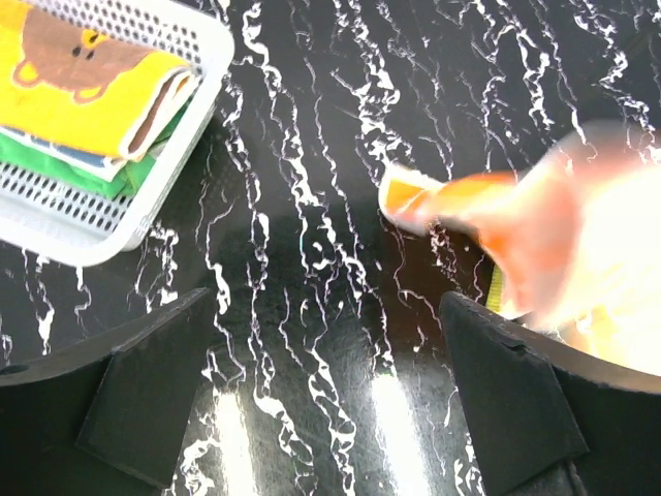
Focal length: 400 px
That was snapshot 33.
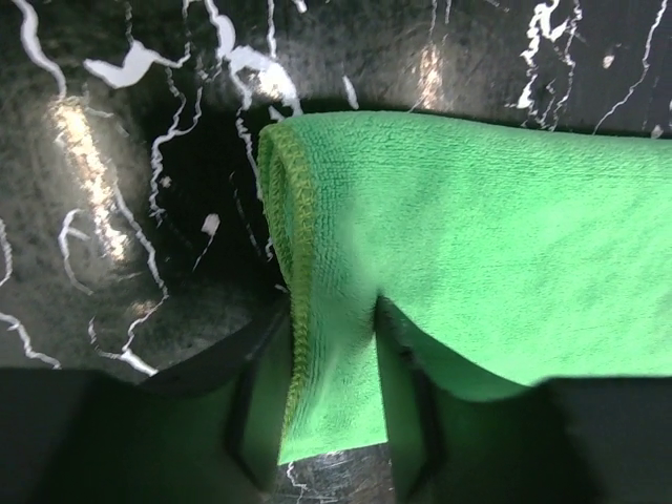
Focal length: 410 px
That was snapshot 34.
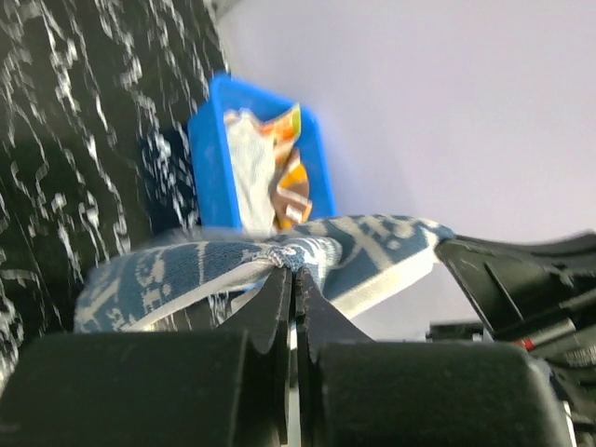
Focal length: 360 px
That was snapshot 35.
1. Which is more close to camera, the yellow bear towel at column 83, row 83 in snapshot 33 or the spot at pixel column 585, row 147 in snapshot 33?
The yellow bear towel at column 83, row 83 in snapshot 33, I think.
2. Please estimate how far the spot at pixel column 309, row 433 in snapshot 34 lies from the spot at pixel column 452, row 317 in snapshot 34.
It comes to 70 mm.
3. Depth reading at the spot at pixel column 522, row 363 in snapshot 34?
Depth: 190 mm.
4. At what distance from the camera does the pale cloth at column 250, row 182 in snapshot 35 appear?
Around 734 mm.
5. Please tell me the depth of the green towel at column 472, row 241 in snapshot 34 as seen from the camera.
147 mm from the camera.
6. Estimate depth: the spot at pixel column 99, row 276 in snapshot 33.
That's 418 mm.
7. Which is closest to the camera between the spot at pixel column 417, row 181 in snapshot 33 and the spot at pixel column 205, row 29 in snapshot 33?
The spot at pixel column 205, row 29 in snapshot 33 is closer.
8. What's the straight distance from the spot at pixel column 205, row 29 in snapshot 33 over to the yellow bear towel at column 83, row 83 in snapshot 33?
About 134 mm, straight-line.
